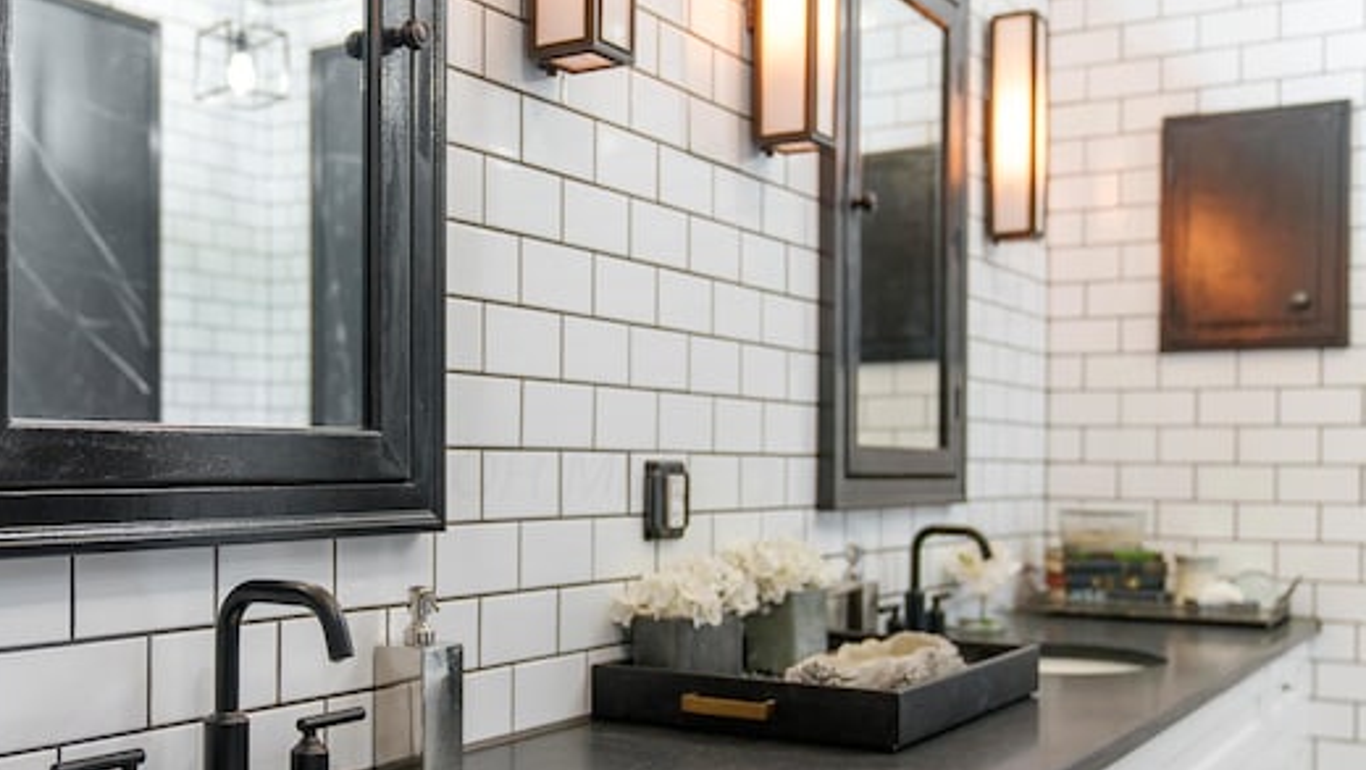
The estimated depth of the black metal tray seen at (818, 700) from the camera is 2.17 m.
From the lens, the small bottle on counter seen at (418, 700) is about 1.96 m away.
Of the spot at pixel (768, 592) and the spot at pixel (208, 681), the one nearer the lens is the spot at pixel (208, 681).
From the black metal tray seen at (818, 700) to the small bottle on counter seen at (418, 700) it is 0.42 m.
The spot at pixel (80, 216) and the spot at pixel (208, 681) are 0.43 m apart.
